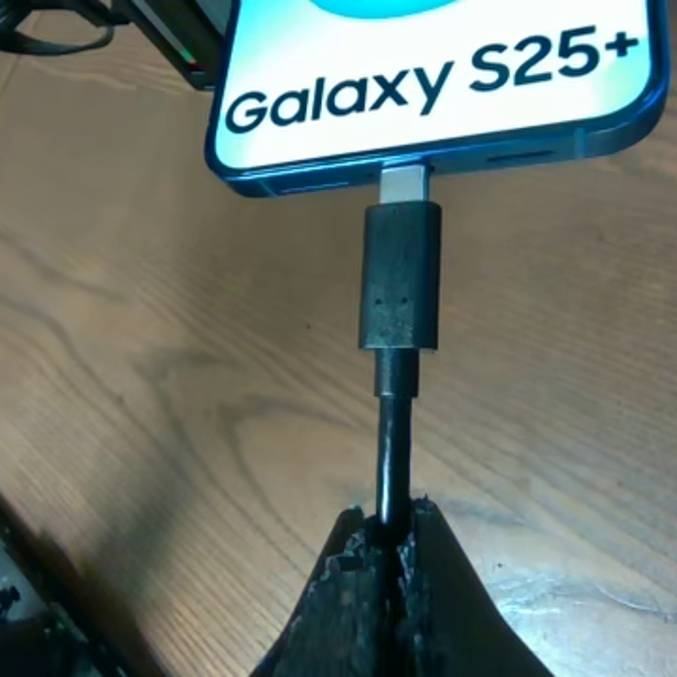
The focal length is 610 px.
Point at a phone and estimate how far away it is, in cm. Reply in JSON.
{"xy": [463, 85], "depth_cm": 9.9}
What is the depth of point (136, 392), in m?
0.462
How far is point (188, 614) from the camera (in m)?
0.379
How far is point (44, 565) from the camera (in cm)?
45.8
